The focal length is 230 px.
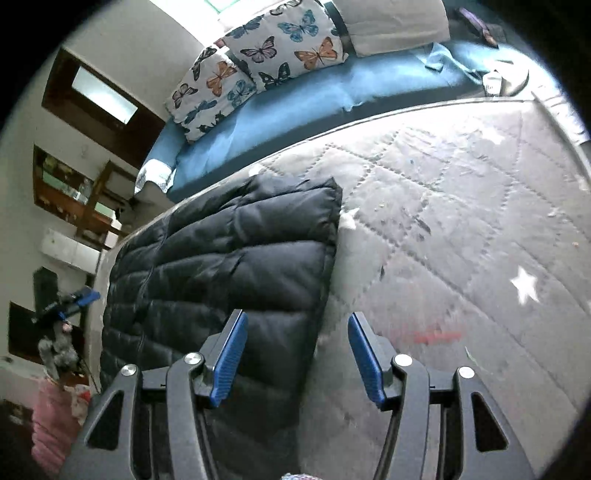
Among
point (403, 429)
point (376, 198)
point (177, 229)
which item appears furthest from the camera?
point (177, 229)

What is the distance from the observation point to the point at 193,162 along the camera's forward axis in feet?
3.710

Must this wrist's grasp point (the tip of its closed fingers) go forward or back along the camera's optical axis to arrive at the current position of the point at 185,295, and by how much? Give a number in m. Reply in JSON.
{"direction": "forward", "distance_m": 0.039}

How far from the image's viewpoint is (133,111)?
1499mm

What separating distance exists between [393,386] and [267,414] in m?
0.080

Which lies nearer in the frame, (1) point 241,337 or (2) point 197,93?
(1) point 241,337

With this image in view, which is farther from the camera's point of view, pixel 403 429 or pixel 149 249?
pixel 149 249

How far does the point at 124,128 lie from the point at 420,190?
2690 millimetres

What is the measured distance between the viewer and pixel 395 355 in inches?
2.89

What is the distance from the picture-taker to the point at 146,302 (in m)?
0.203

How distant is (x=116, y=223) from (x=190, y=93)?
199.9cm

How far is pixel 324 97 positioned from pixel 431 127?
0.851 meters

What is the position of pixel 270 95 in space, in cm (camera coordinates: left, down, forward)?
(14.1, -87.7, 103.0)

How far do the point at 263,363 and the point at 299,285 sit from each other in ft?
0.159

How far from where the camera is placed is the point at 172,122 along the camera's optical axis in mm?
1273

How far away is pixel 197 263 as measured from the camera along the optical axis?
0.171 m

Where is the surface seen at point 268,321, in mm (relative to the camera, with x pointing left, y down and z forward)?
(16, 37, 124)

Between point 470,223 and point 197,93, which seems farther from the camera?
point 197,93

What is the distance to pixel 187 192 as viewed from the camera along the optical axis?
1122mm

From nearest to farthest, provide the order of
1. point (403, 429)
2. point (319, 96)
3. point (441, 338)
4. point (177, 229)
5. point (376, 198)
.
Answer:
point (403, 429), point (441, 338), point (376, 198), point (177, 229), point (319, 96)

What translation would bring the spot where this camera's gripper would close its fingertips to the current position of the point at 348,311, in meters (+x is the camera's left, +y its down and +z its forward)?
(-0.032, -0.001, 0.011)

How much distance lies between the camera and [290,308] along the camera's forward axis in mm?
121

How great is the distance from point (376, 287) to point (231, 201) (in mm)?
134

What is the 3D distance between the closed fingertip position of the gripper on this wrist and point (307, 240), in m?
0.046

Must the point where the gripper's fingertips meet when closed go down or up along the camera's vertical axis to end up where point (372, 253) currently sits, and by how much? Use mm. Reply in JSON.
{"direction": "up", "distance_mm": 37}

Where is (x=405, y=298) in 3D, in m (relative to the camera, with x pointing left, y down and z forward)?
(-0.065, 0.026, 0.124)

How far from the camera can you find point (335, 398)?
120 mm
